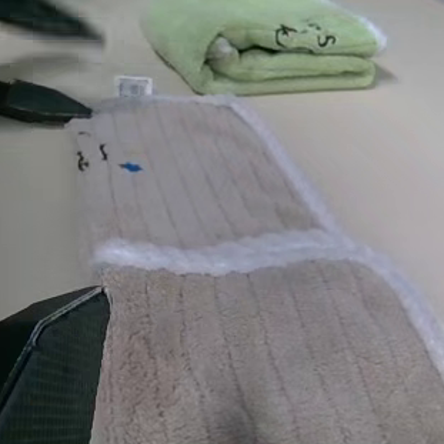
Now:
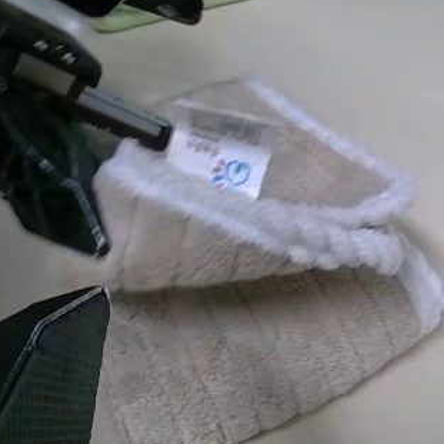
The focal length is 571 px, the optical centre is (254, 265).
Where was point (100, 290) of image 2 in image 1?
on the gripper
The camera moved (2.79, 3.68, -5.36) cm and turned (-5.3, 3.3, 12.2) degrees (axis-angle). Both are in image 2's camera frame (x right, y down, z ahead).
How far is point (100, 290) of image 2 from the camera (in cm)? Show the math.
Match in image 1: it moves with the camera, so can't triangulate
Depth ≈ 9.8 cm
